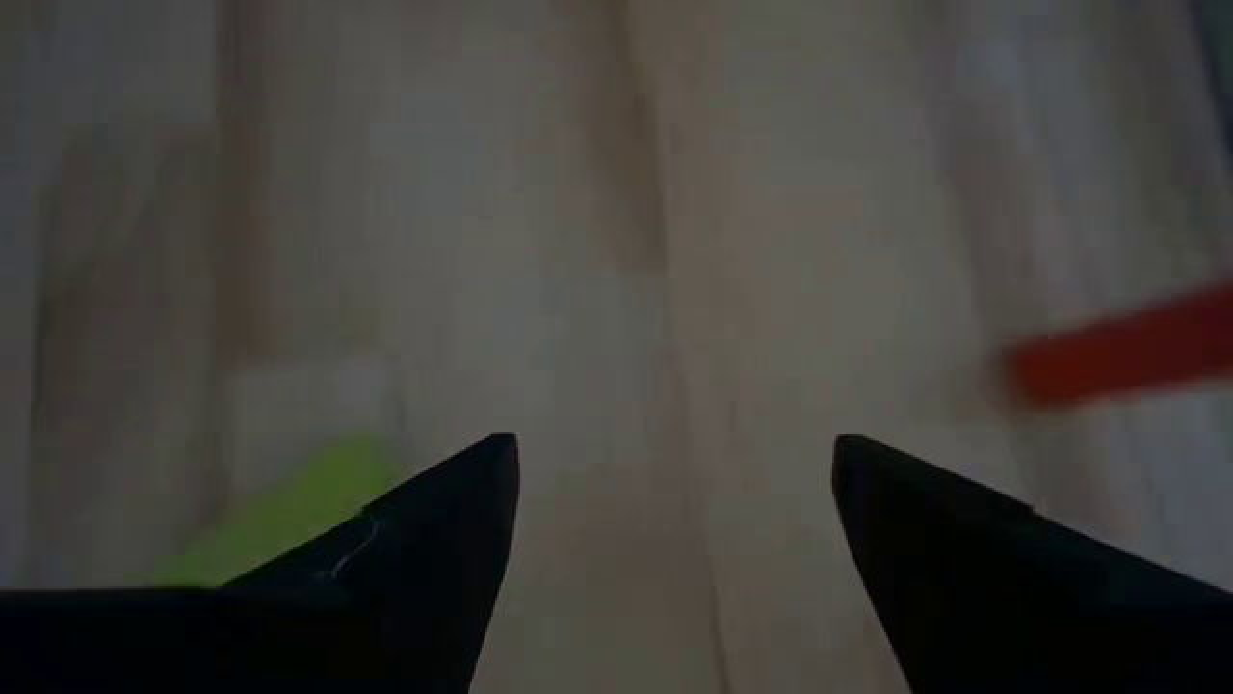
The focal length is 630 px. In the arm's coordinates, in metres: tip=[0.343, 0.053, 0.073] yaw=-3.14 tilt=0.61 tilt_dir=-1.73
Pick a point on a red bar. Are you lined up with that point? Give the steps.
Red bar: at (1158, 347)
Where the gripper would land if lowered vertically: (625, 474)
Offset right in the picture ≈ 0.141 m
Offset up in the picture ≈ 0.033 m
Picture right, in the arm's axes = (cos(yaw), sin(yaw)) = (cos(-3.14), sin(-3.14)) = (-1.000, -0.002)
Picture up, in the arm's axes = (-sin(yaw), cos(yaw)) = (0.002, -1.000)
Move = offset right × picture right + offset up × picture up = 0.141 × (-1.000, -0.002) + 0.033 × (0.002, -1.000) = (-0.141, -0.033) m
New position = tip + move = (0.343, 0.053) + (-0.141, -0.033) = (0.202, 0.020) m
Length of the move = √((-0.141)² + (-0.033)²) = 0.145 m
Lined up (within 0.02 m)? 0.145 ≥ 0.02, so no
